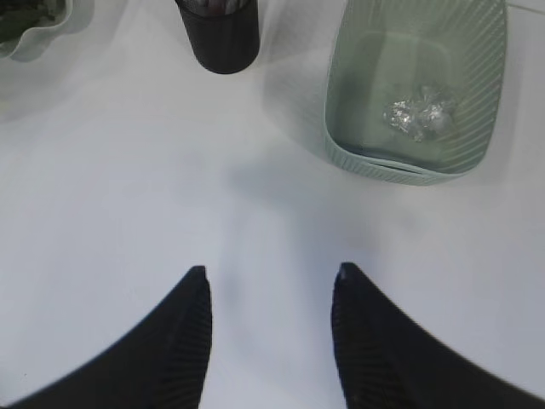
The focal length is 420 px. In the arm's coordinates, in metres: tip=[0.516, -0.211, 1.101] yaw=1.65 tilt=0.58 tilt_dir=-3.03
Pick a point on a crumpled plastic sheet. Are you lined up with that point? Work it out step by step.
Crumpled plastic sheet: at (417, 112)
Spot straight below the gripper: (271, 259)
Error right in the image: about 0.161 m
Error up in the image: about 0.158 m
Image right, in the arm's axes = (cos(yaw), sin(yaw)) = (cos(1.65), sin(1.65)) = (-0.079, 0.997)
Image up, in the arm's axes = (-sin(yaw), cos(yaw)) = (-0.997, -0.079)
Move = error right * image right + error up * image up = 0.161 * (-0.079, 0.997) + 0.158 * (-0.997, -0.079) = (-0.170, 0.148) m
Target = tip + move = (0.516, -0.211) + (-0.170, 0.148) = (0.346, -0.063) m
Length of the move = sqrt((-0.170)^2 + 0.148^2) = 0.225 m
Lined up (within 0.02 m)? 0.225 >= 0.02, so no
